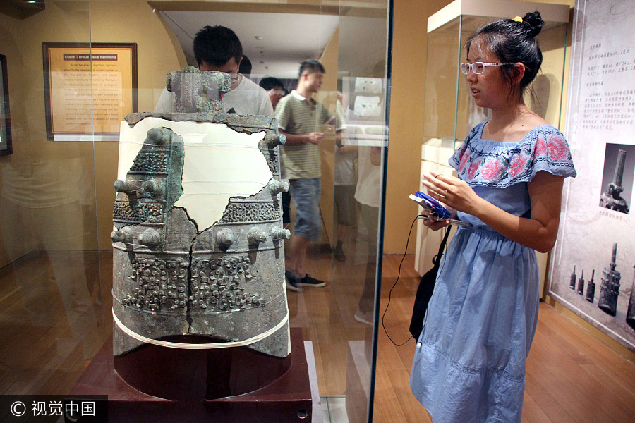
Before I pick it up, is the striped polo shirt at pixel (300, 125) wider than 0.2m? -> yep
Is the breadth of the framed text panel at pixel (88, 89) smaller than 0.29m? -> nope
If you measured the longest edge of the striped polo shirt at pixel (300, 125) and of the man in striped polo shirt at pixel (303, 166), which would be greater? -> the man in striped polo shirt
